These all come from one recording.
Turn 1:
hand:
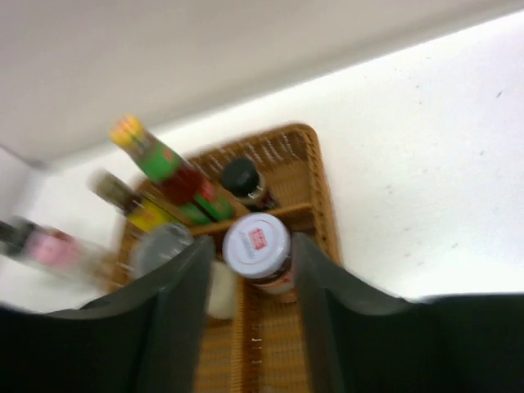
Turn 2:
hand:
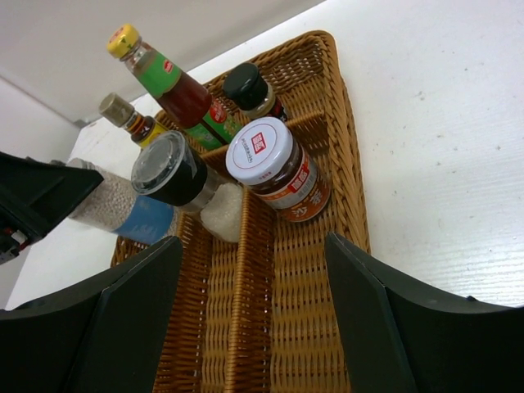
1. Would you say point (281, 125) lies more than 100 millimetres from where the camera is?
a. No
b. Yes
b. Yes
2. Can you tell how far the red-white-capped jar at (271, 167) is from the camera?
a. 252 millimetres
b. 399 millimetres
a. 252 millimetres
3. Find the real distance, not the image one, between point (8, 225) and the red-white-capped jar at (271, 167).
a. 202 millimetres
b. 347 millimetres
a. 202 millimetres
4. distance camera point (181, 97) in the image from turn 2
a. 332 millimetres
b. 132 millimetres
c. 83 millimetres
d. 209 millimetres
a. 332 millimetres
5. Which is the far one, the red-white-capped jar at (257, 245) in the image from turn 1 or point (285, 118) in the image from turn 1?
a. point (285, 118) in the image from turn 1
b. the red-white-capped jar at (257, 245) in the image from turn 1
a. point (285, 118) in the image from turn 1
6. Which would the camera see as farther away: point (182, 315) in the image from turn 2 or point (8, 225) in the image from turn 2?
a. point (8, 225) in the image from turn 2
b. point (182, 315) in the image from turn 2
b. point (182, 315) in the image from turn 2
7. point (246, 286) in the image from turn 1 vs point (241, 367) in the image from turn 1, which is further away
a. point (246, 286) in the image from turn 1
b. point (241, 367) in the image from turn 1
a. point (246, 286) in the image from turn 1
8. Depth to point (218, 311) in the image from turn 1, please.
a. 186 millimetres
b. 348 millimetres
b. 348 millimetres
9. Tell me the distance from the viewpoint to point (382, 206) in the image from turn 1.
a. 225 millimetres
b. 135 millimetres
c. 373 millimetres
c. 373 millimetres
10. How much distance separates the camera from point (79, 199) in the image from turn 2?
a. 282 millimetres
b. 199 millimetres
a. 282 millimetres
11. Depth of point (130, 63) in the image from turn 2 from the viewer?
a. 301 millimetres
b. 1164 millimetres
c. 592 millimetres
a. 301 millimetres
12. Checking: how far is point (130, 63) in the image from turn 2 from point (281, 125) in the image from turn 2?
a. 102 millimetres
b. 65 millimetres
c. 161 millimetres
c. 161 millimetres
